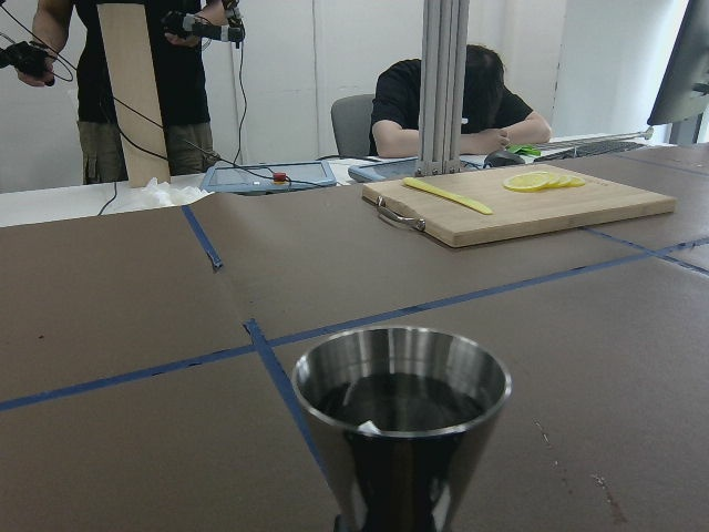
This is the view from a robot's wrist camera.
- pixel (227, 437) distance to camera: 28.0 centimetres
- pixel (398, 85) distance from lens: 160.3 centimetres
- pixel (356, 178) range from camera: 123.0 centimetres
